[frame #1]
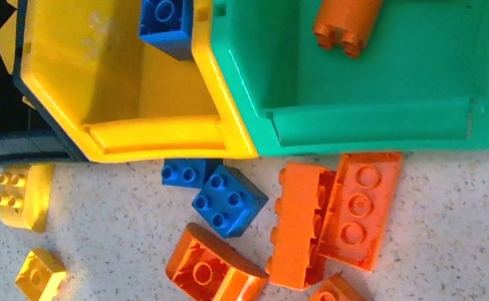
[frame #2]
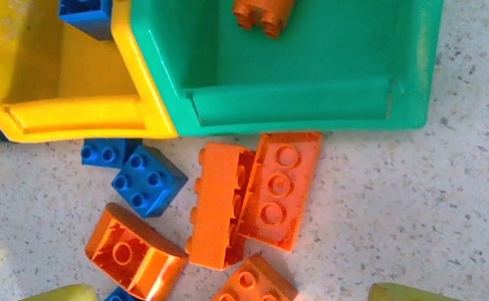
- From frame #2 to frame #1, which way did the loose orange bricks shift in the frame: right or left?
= right
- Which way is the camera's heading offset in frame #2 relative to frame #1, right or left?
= right
